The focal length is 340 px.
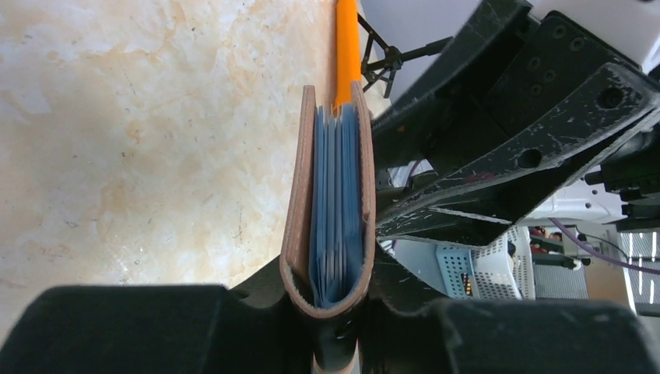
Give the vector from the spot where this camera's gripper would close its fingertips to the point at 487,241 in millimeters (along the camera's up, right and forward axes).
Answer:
(-9, 81, 29)

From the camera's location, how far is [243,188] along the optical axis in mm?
317

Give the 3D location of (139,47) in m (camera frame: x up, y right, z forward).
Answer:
(0.102, -0.142, 0.242)

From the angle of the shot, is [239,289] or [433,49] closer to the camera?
[239,289]

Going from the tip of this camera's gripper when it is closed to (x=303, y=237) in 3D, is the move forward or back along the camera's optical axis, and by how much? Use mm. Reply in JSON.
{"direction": "back", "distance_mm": 73}

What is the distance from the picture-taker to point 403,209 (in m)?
0.148

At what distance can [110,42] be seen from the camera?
22.5 centimetres

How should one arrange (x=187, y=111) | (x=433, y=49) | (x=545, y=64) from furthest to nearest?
1. (x=433, y=49)
2. (x=187, y=111)
3. (x=545, y=64)

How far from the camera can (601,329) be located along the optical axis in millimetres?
31

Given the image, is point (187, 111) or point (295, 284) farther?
point (187, 111)

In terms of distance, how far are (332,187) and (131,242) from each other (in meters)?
0.197

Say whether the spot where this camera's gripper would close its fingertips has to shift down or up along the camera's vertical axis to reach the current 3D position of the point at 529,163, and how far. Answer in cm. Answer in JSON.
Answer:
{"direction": "up", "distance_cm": 2.9}

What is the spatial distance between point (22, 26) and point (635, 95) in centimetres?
29.3

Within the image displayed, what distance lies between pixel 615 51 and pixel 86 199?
10.98 inches

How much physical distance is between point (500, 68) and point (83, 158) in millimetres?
242

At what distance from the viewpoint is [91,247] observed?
0.203m

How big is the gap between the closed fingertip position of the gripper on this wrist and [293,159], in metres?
0.248

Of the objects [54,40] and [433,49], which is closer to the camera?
[54,40]

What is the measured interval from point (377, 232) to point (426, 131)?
2.59 inches

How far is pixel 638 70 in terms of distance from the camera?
4.82 inches

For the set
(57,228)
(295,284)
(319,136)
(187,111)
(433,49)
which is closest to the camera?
(295,284)

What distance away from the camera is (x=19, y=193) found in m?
0.177

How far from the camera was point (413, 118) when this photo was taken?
170 millimetres

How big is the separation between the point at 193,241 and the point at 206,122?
101 millimetres

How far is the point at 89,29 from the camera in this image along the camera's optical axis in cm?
21.5

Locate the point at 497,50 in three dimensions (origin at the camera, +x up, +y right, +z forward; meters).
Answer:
(0.064, 0.076, 0.157)

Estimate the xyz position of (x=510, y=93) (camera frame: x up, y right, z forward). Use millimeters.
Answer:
(45, 84, 161)
